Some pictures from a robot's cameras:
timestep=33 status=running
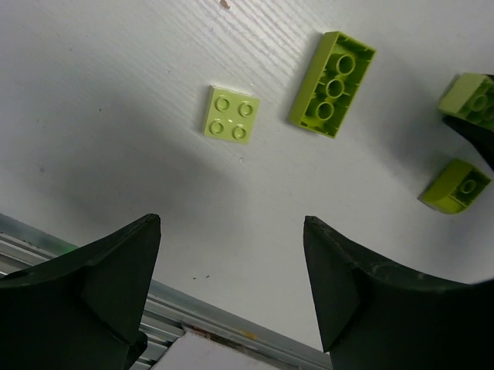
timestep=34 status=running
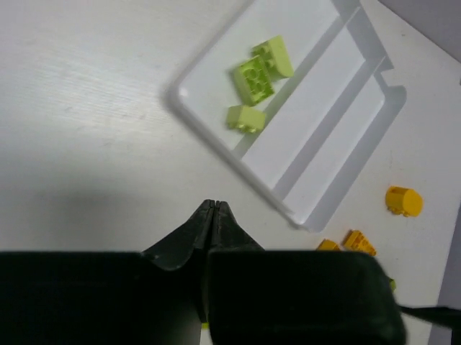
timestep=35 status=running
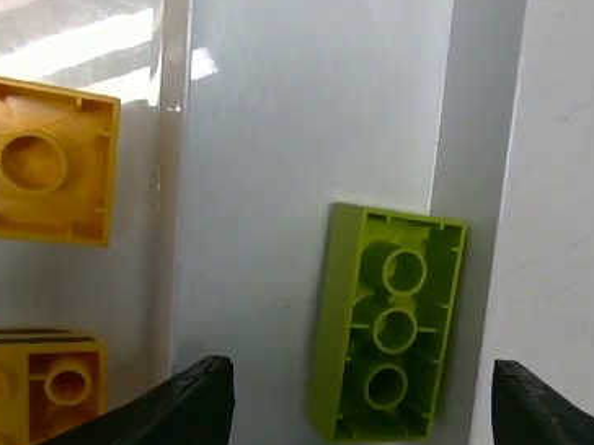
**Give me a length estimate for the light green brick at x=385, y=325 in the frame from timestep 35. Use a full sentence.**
At full length, the light green brick at x=385, y=325 in the frame from timestep 35 measures close to 2.5 inches.

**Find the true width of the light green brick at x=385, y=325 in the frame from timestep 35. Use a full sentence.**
The estimated width of the light green brick at x=385, y=325 in the frame from timestep 35 is 1.4 inches.

